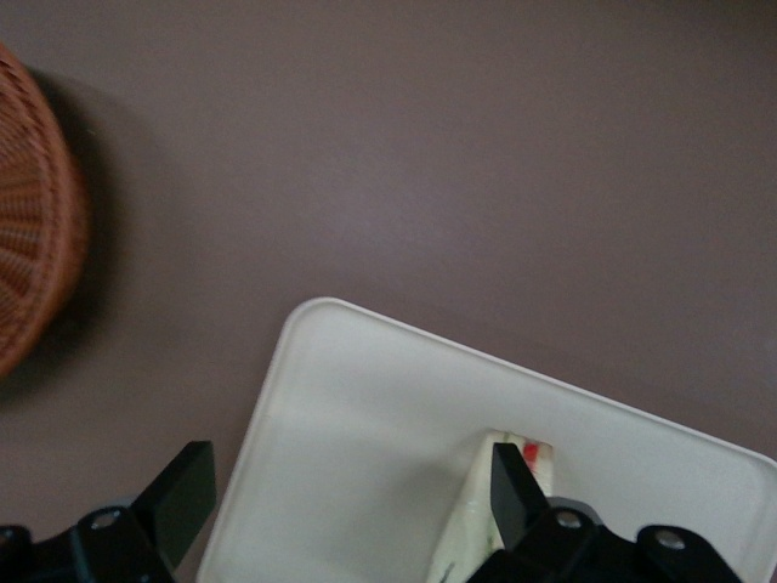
Laterally, the basket at pixel [28, 215] lies away from the gripper tips by 26.6 cm to the left.
In the wrist camera image, pointing straight at the basket at pixel [28, 215] requires the gripper to move up.
The along-axis distance from the fingertips to the basket at pixel [28, 215] works out to 21.4 cm.
